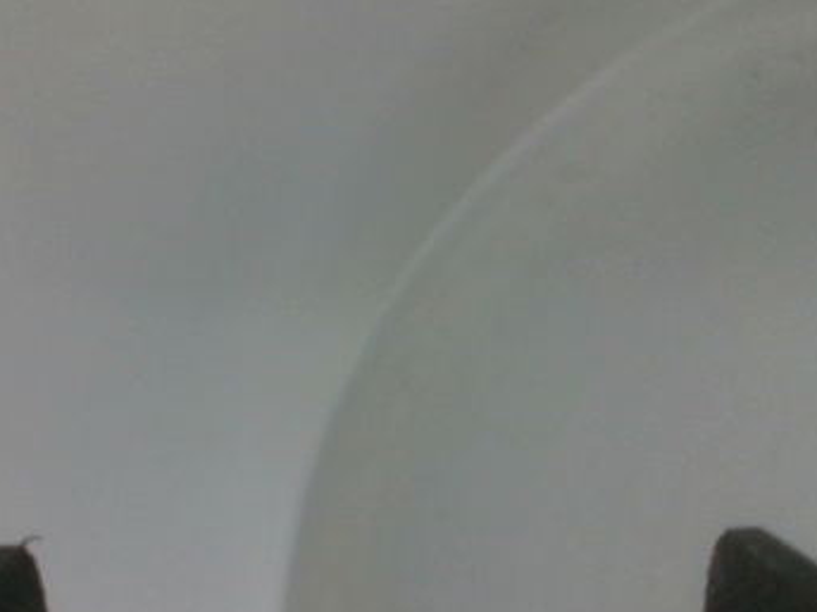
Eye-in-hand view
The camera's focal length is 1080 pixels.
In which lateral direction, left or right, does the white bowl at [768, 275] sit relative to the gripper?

right

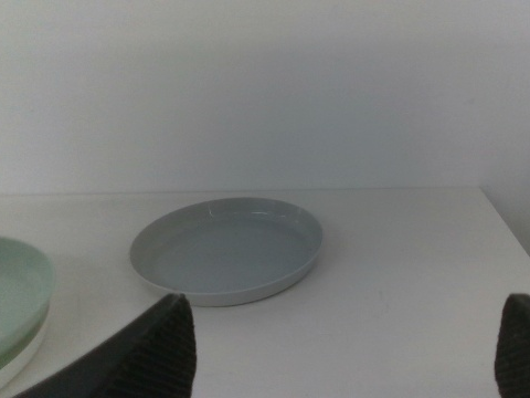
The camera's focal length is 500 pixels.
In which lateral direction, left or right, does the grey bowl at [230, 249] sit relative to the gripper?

left

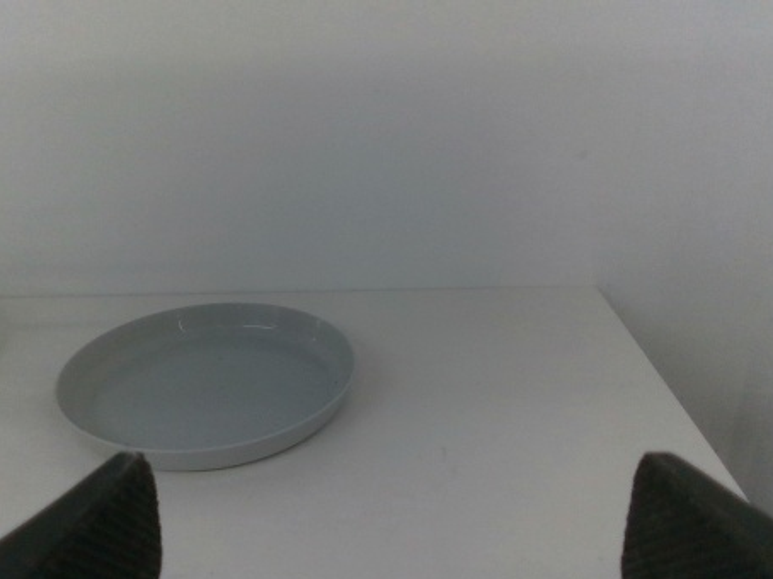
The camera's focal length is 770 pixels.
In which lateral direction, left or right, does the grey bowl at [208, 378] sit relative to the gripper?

left

